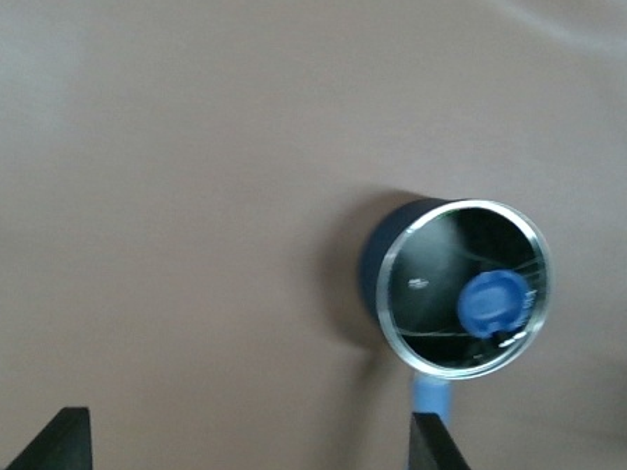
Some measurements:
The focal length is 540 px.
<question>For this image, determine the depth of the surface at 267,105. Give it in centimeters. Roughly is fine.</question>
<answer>It's roughly 53 centimeters from the lens.</answer>
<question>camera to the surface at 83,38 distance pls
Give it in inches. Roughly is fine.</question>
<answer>Its depth is about 19 inches.</answer>
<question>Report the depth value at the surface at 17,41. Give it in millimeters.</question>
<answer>Roughly 473 millimeters.</answer>
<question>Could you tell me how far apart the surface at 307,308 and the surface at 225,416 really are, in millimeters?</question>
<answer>approx 143 millimeters</answer>
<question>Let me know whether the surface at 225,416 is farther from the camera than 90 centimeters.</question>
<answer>Nope.</answer>
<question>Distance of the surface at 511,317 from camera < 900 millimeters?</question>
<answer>Yep.</answer>
